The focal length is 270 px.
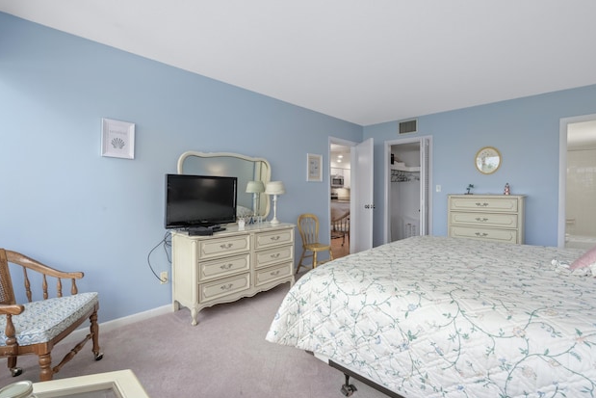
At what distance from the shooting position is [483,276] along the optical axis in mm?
1581

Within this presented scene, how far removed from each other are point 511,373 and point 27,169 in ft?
10.3

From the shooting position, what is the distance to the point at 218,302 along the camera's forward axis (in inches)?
102

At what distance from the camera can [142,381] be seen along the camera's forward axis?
1723mm

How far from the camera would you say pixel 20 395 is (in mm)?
758

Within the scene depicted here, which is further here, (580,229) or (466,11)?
(580,229)

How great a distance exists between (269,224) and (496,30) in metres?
2.82

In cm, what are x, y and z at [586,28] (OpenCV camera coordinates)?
(226, -133, 211)

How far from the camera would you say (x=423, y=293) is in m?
1.32

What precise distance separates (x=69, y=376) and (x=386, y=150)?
4902 millimetres

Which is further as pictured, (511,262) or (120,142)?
(120,142)

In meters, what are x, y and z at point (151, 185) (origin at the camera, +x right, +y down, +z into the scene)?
(-1.42, -0.13, 2.62)

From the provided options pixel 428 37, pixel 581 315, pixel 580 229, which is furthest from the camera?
pixel 580 229

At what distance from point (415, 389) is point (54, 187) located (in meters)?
2.79

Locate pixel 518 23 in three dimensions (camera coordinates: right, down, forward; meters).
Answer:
(1.67, -1.33, 2.04)

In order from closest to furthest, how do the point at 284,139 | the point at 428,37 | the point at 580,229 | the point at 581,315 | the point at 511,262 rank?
the point at 581,315 < the point at 511,262 < the point at 428,37 < the point at 284,139 < the point at 580,229

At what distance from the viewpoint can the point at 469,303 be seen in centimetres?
121

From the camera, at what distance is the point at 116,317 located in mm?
2423

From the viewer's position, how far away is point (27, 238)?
203 centimetres

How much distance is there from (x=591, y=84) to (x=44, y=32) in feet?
18.3

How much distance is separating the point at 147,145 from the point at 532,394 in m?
3.05

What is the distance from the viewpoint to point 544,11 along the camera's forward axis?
6.24 feet

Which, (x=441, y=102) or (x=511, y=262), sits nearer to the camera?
(x=511, y=262)
